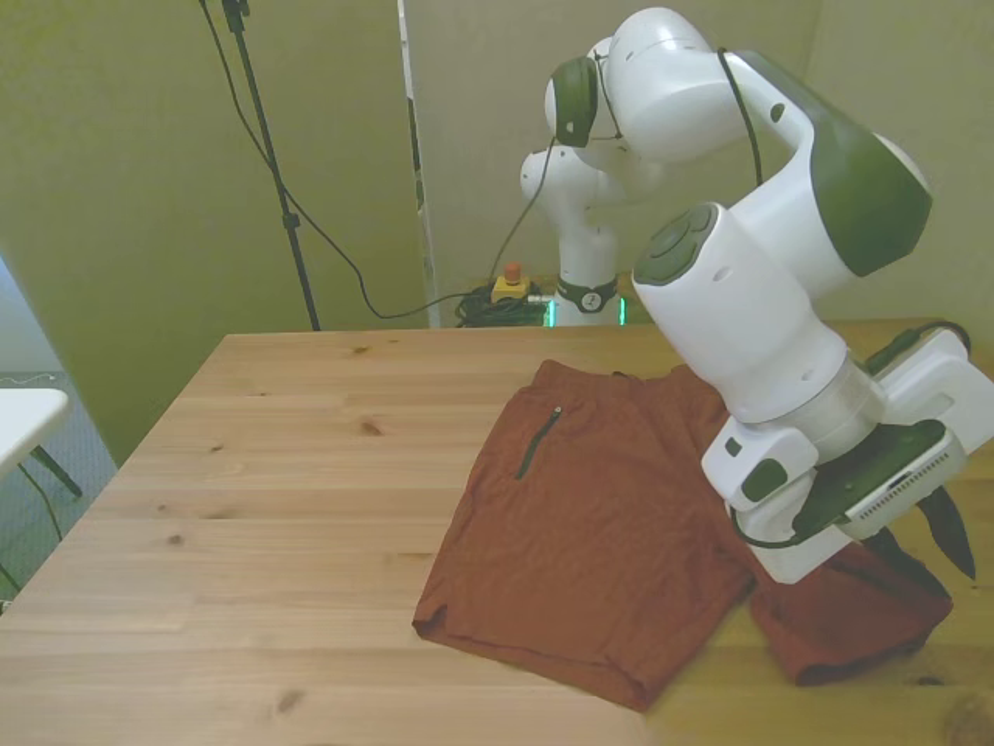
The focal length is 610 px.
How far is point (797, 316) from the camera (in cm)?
37.7
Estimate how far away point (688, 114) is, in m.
0.547
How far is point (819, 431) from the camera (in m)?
0.390
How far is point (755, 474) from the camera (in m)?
0.409
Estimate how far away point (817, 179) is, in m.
0.409
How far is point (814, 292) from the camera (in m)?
0.439
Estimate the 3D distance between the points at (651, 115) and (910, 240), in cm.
25.3
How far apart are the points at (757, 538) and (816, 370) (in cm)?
12.8
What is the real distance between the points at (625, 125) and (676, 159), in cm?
6.1
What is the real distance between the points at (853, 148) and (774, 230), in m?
0.068
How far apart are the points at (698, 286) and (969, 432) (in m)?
0.221
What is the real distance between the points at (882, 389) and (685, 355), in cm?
13.8
